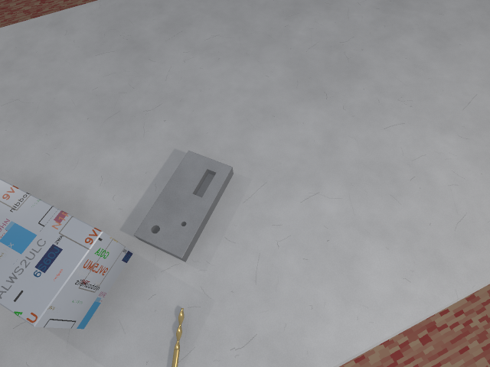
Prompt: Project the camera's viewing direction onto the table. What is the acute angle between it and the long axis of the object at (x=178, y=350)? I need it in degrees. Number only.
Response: 7

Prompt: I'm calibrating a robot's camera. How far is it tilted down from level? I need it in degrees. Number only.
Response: 62

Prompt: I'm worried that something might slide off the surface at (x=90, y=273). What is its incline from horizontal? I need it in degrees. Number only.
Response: 90

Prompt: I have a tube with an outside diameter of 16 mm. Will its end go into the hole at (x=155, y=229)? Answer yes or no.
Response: No.

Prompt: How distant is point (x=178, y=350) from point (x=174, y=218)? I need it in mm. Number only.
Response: 108

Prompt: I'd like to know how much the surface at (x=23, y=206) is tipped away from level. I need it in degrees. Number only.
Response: 0

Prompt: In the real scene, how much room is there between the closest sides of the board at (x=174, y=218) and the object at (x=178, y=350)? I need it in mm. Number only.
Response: 39

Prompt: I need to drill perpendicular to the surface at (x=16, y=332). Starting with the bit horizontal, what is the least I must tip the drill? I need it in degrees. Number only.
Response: 90

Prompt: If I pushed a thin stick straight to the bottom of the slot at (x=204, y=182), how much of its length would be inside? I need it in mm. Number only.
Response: 9

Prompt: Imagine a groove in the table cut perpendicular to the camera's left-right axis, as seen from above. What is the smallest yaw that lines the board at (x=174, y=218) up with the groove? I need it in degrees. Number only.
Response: 29

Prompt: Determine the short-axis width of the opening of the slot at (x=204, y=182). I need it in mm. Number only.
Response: 11

